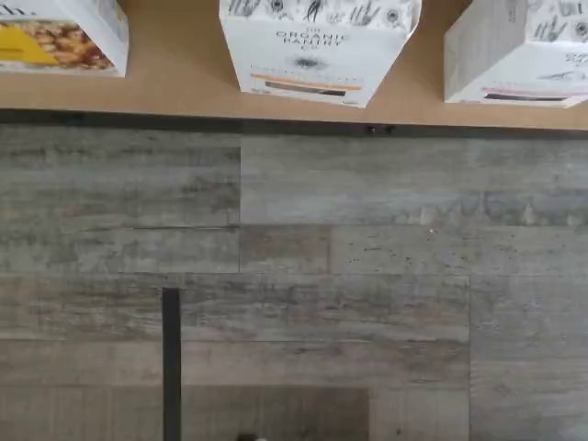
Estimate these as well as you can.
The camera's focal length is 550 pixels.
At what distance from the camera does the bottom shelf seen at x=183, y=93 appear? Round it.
52 cm

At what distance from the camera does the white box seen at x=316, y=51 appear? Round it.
39 cm

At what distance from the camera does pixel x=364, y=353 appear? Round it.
59 cm

